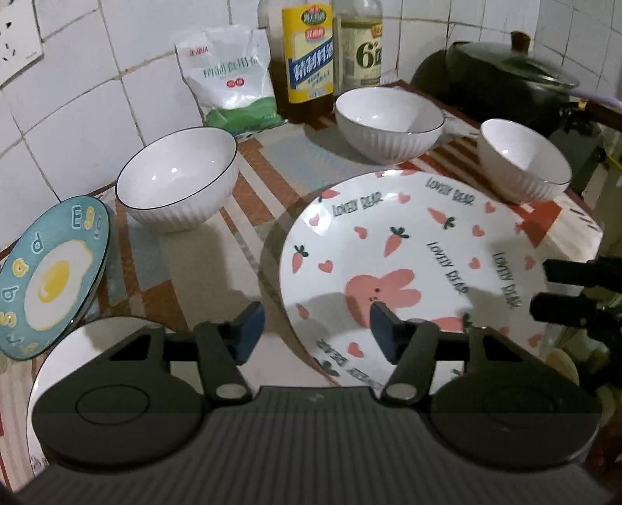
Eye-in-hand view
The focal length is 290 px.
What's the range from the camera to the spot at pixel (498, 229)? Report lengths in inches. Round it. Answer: Roughly 8 in.
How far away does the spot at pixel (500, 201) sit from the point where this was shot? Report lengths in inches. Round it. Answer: That's 11 in.
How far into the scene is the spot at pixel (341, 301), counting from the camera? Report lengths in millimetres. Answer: Somewhere near 201 mm.
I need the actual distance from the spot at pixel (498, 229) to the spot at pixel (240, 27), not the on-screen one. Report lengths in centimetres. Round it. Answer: Around 36 cm, point to point.
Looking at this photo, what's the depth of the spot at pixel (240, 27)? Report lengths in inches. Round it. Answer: I'd say 11 in.
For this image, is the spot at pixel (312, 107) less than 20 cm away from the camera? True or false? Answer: False.
